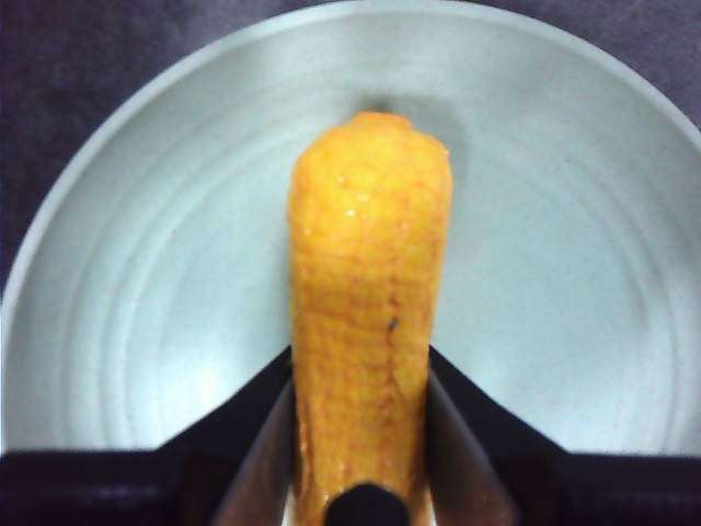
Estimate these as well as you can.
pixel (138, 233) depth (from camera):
133 mm
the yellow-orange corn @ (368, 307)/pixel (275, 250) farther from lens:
pixel (275, 250)
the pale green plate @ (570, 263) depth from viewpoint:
149 mm
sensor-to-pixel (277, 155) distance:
138 mm
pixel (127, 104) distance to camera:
117 mm
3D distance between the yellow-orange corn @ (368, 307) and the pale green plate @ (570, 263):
81 mm
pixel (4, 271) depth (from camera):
144 mm
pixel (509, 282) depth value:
150 mm
